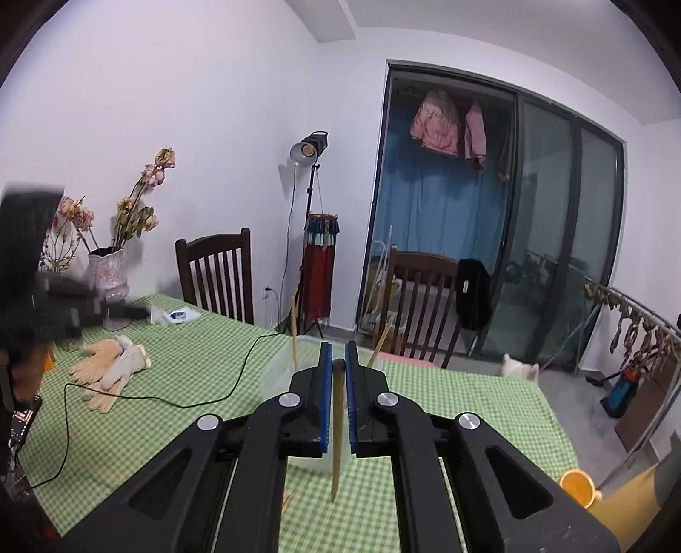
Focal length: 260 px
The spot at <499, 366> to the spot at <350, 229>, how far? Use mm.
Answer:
Estimated: 1755 mm.
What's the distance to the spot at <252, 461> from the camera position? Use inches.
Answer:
Close to 2.1 in.
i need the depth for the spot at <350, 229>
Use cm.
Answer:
192.8 cm.
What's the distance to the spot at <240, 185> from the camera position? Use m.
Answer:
That's 1.300 m.
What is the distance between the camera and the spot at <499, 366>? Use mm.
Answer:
Estimated at 1931 mm.
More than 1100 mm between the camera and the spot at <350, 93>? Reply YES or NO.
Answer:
YES
